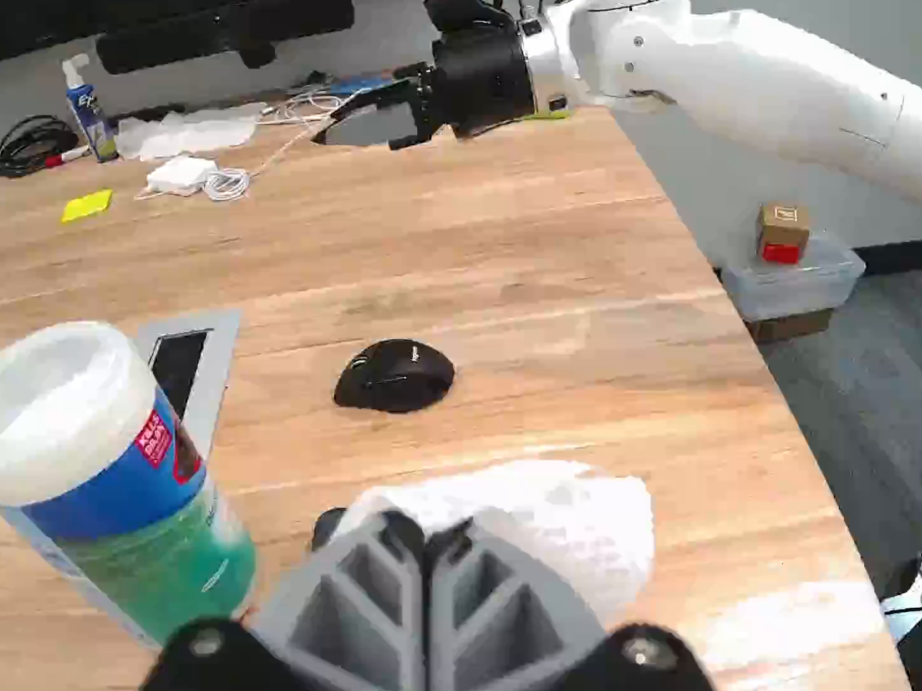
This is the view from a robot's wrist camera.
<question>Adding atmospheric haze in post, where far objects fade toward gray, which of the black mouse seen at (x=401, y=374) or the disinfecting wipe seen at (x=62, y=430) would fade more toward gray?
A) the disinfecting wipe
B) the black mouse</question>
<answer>B) the black mouse</answer>
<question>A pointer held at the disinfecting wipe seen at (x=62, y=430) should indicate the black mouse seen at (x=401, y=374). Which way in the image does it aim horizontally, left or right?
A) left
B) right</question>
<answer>B) right</answer>
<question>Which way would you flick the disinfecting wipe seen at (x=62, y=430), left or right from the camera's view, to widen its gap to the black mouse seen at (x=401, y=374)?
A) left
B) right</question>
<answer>A) left</answer>
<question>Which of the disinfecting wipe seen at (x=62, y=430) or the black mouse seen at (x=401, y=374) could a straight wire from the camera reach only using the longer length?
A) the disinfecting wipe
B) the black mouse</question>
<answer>B) the black mouse</answer>
